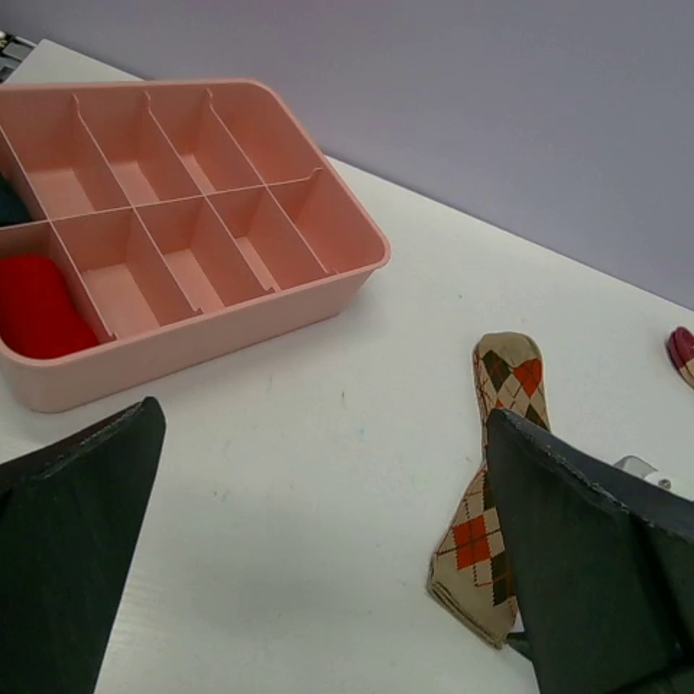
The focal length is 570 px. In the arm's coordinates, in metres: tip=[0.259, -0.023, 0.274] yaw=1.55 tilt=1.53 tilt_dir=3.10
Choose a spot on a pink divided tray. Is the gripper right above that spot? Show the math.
Pink divided tray: at (204, 234)
Where the gripper would land: (164, 615)
Offset right in the picture ≈ -0.031 m (as if seen from straight overhead; perspective puts the point's pixel right of the landing spot)
Offset up in the picture ≈ 0.279 m
Picture right, in the arm's axes = (cos(yaw), sin(yaw)) = (cos(1.55), sin(1.55)) = (0.021, 1.000)
Picture up, in the arm's axes = (-sin(yaw), cos(yaw)) = (-1.000, 0.021)
Move = offset right × picture right + offset up × picture up = -0.031 × (0.021, 1.000) + 0.279 × (-1.000, 0.021) = (-0.280, -0.025) m
Target = tip + move = (0.259, -0.023) + (-0.280, -0.025) = (-0.021, -0.048) m
Length of the move = √((-0.280)² + (-0.025)²) = 0.281 m
Lined up (within 0.02 m)? 0.281 ≥ 0.02, so no
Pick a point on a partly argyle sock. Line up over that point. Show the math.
Partly argyle sock: at (470, 571)
Where the gripper would land: (164, 615)
Offset right in the picture ≈ 0.219 m
Offset up in the picture ≈ 0.050 m
Picture right, in the arm's axes = (cos(yaw), sin(yaw)) = (cos(1.55), sin(1.55)) = (0.021, 1.000)
Picture up, in the arm's axes = (-sin(yaw), cos(yaw)) = (-1.000, 0.021)
Move = offset right × picture right + offset up × picture up = 0.219 × (0.021, 1.000) + 0.050 × (-1.000, 0.021) = (-0.045, 0.220) m
Target = tip + move = (0.259, -0.023) + (-0.045, 0.220) = (0.214, 0.197) m
Length of the move = √((-0.045)² + 0.220²) = 0.225 m
Lined up already (within 0.02 m)? 0.225 ≥ 0.02, so no
